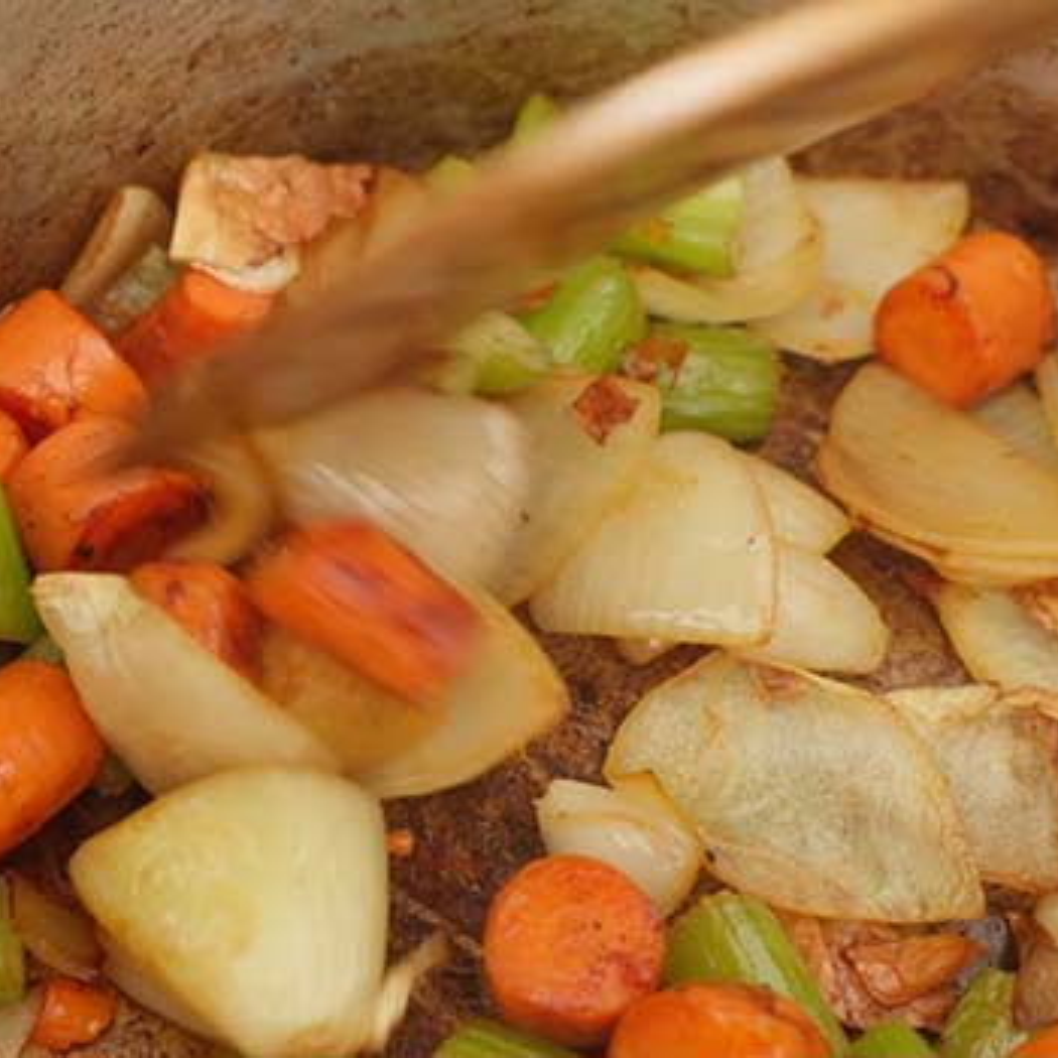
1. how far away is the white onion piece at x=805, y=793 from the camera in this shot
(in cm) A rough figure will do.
The white onion piece at x=805, y=793 sits about 43 centimeters away.
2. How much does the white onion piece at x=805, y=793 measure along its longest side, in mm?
It comes to about 48 millimeters.
